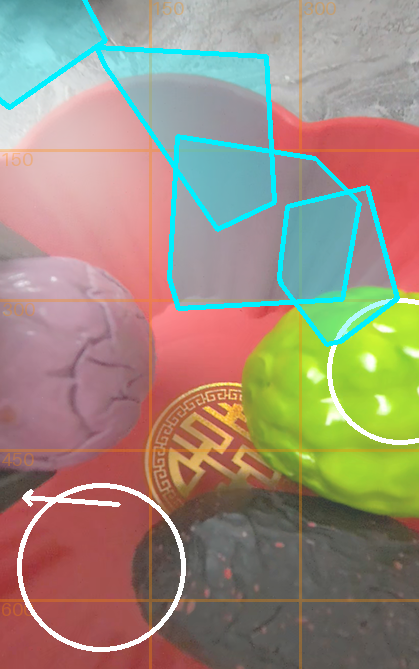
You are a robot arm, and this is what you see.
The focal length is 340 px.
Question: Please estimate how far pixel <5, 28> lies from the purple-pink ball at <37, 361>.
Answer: Around 8 inches.

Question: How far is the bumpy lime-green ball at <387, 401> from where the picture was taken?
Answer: The depth is 3 inches.

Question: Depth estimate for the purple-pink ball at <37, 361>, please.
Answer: Around 3 inches.

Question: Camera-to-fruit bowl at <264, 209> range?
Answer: I'd estimate 5 inches.

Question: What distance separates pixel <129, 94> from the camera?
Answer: The camera is 5 inches from pixel <129, 94>.

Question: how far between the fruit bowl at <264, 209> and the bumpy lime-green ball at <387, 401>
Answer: Best guess: 3 inches.

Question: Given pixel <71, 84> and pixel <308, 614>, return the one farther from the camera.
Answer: Pixel <71, 84> is the more distant one.

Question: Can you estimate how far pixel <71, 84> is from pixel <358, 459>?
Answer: Just about 8 inches.

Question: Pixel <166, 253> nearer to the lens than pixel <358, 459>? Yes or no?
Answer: no

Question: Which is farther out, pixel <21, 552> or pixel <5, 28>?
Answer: Pixel <5, 28> is deeper.

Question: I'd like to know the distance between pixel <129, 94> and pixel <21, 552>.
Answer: Looks like 6 inches.

